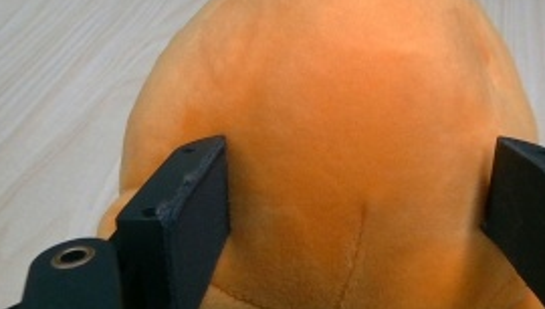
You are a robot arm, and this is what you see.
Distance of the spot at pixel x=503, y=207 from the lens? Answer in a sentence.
That's 8.6 cm.
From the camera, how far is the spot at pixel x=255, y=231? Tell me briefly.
9.5 cm, roughly.
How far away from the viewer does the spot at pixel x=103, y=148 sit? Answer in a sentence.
It's about 21.8 cm away.
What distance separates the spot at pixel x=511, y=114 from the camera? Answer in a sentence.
It's about 10.1 cm away.
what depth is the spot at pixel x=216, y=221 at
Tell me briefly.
8.9 cm from the camera.
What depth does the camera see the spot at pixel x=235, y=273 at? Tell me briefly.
Roughly 9.7 cm from the viewpoint.
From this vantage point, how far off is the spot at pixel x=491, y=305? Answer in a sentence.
I'd say 8.8 cm.
